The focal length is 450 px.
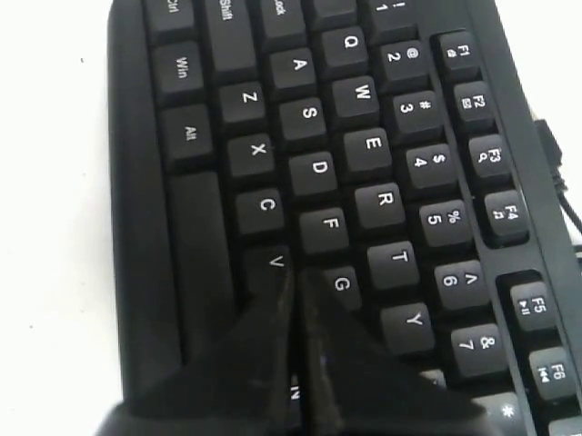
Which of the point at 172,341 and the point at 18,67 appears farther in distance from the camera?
the point at 18,67

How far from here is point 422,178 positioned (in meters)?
0.143

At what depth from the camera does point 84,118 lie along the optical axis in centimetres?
17.0

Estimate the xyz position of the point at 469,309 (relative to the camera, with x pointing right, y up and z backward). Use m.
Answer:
(0.053, -0.033, -0.135)

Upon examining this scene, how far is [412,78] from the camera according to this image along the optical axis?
0.151 meters

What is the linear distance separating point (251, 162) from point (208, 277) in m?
0.039

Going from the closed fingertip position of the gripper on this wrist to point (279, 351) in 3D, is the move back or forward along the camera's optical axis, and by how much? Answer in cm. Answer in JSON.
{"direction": "back", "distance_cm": 4.6}

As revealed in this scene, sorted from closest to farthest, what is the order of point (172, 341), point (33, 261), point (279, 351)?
point (279, 351) → point (172, 341) → point (33, 261)

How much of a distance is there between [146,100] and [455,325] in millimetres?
123

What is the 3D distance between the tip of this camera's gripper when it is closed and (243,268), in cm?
2.7

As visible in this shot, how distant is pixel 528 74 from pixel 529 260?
82 mm

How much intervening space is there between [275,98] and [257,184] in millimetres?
31

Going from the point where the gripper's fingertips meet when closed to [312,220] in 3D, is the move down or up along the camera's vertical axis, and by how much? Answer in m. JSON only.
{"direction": "up", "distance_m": 0.027}

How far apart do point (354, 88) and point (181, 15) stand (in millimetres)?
66

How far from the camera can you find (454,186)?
0.471 feet

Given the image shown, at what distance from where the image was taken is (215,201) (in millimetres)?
143

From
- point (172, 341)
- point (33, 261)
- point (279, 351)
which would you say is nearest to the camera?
point (279, 351)

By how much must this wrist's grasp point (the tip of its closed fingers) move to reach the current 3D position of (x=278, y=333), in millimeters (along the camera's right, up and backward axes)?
(-4, 9, 39)

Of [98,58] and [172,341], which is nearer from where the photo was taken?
[172,341]

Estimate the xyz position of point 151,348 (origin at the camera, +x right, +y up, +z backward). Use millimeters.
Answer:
(-42, -45, -137)

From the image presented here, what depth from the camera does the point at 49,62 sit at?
17.6 cm

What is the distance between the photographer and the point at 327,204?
0.470 feet

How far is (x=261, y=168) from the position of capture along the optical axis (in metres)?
0.145

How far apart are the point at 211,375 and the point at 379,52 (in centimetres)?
12.4

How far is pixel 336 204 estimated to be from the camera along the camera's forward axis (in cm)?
14.3

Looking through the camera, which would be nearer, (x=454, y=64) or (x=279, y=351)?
(x=279, y=351)

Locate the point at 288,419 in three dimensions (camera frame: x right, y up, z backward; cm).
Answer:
(-0.1, -6.2, -12.8)
